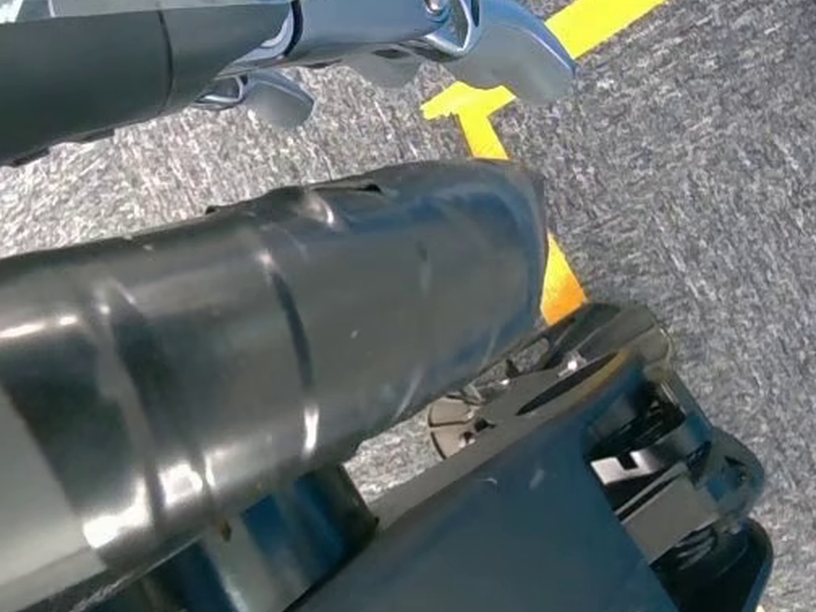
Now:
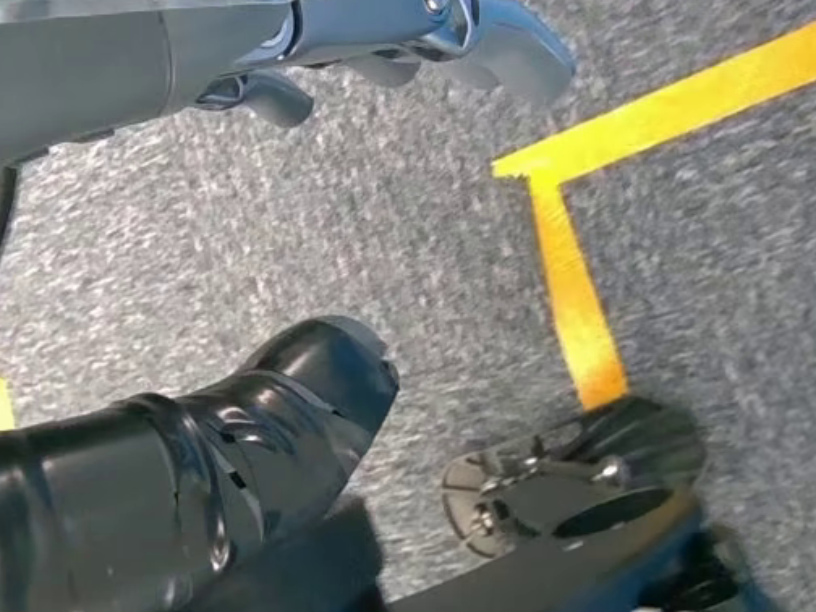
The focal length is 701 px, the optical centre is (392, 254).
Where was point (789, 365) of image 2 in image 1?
[730, 246]
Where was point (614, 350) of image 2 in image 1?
[567, 264]
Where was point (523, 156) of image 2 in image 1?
[449, 94]
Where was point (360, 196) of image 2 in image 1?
[300, 163]
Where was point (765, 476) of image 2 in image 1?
[725, 354]
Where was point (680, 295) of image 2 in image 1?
[620, 200]
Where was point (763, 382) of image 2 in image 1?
[709, 267]
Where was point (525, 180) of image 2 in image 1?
[455, 118]
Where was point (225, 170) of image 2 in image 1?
[165, 163]
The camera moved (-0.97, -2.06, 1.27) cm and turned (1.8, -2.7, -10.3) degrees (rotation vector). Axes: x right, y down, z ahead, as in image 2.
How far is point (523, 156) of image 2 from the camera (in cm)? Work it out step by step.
Match in image 1: (449, 94)
Lens distortion: small
Corrected for the turn = (449, 94) rotated by (-1.8, 2.7, 10.3) degrees = (508, 132)
Shift in y = 132 - 156 = -24 px
Pixels from centre = 132 - 254 = -122 px
Depth = (focal length × move down - pixels from centre × move ahead) / shift = (701 × (-2.06) - (-122) × 1.27) / (-24) = (-1444.06 - (-154.94)) / (-24) = -1289.12 / (-24) = 53.7 cm
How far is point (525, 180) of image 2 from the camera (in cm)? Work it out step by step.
Match in image 1: (455, 118)
Lens distortion: small
Corrected for the turn = (455, 118) rotated by (-1.8, 2.7, 10.3) degrees = (509, 156)
Shift in y = 156 - 180 = -24 px
Pixels from centre = 156 - 254 = -98 px
Depth = (focal length × move down - pixels from centre × move ahead) / shift = (701 × (-2.06) - (-98) × 1.27) / (-24) = (-1444.06 - (-124.46)) / (-24) = -1319.6 / (-24) = 55.0 cm
